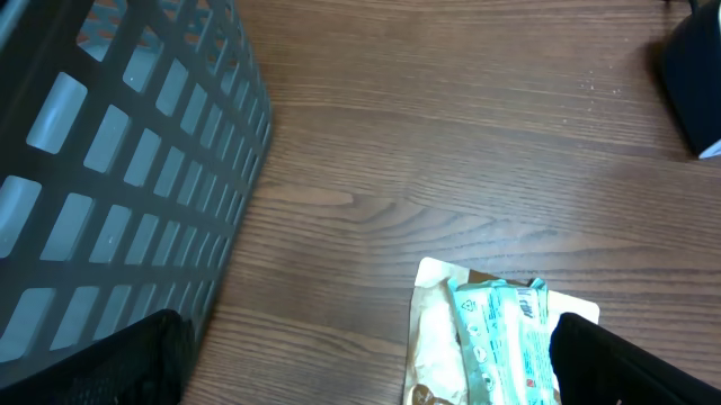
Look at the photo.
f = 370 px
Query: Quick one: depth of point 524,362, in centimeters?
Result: 26.9 centimeters
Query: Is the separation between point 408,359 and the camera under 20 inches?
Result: yep
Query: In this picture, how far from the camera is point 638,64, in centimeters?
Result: 35.7 centimeters
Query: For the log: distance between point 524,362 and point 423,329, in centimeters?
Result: 8.0 centimeters
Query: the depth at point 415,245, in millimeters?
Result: 336 millimeters
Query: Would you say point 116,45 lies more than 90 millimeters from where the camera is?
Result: yep
